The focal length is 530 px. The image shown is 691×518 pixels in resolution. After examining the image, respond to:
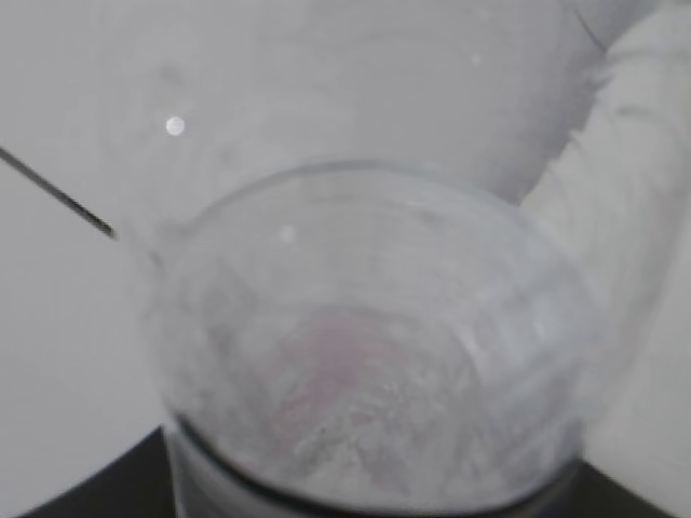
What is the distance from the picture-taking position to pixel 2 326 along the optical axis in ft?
1.075

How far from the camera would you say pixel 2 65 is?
1.034 feet

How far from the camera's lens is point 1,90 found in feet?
1.041
